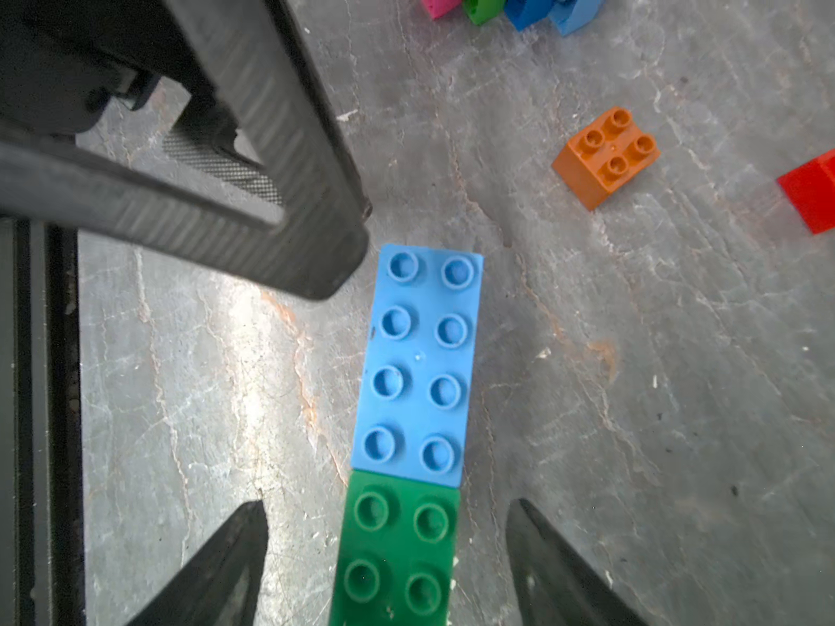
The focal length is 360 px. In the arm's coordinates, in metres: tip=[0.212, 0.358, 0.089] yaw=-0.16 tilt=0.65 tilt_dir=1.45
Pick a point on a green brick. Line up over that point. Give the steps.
Green brick: pixel (394, 554)
Spot straight below the gripper: (386, 517)
Offset right in the picture ≈ 0.001 m
Offset up in the picture ≈ -0.009 m
Picture right, in the arm's axes = (cos(yaw), sin(yaw)) = (cos(-0.16), sin(-0.16)) = (0.987, -0.159)
Picture up, in the arm's axes = (-sin(yaw), cos(yaw)) = (0.159, 0.987)
Move = offset right × picture right + offset up × picture up = 0.001 × (0.987, -0.159) + (-0.009) × (0.159, 0.987) = (0.000, -0.009) m
Target = tip + move = (0.212, 0.358) + (0.000, -0.009) = (0.212, 0.349) m
Distance to move = √(0.000² + (-0.009)²) = 0.009 m
Lined up to begin with (within 0.02 m)? 0.009 < 0.02, so yes
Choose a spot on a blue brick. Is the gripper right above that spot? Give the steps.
Blue brick: pixel (415, 363)
Spot straight below the gripper: (386, 517)
Offset right in the picture ≈ 0.008 m
Offset up in the picture ≈ 0.039 m
Picture right, in the arm's axes = (cos(yaw), sin(yaw)) = (cos(-0.16), sin(-0.16)) = (0.987, -0.159)
Picture up, in the arm's axes = (-sin(yaw), cos(yaw)) = (0.159, 0.987)
Move = offset right × picture right + offset up × picture up = 0.008 × (0.987, -0.159) + 0.039 × (0.159, 0.987) = (0.014, 0.037) m
Target = tip + move = (0.212, 0.358) + (0.014, 0.037) = (0.226, 0.395) m
Distance to move = √(0.014² + 0.037²) = 0.040 m
Lined up (within 0.02 m)? 0.040 ≥ 0.02, so no
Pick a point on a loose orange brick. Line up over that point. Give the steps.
Loose orange brick: pixel (605, 156)
Spot straight below the gripper: (386, 517)
Offset right in the picture ≈ 0.103 m
Offset up in the picture ≈ 0.135 m
Picture right, in the arm's axes = (cos(yaw), sin(yaw)) = (cos(-0.16), sin(-0.16)) = (0.987, -0.159)
Picture up, in the arm's axes = (-sin(yaw), cos(yaw)) = (0.159, 0.987)
Move = offset right × picture right + offset up × picture up = 0.103 × (0.987, -0.159) + 0.135 × (0.159, 0.987) = (0.123, 0.117) m
Target = tip + move = (0.212, 0.358) + (0.123, 0.117) = (0.335, 0.475) m
Distance to move = √(0.123² + 0.117²) = 0.170 m
Lined up to begin with (within 0.02 m)? 0.170 ≥ 0.02, so no
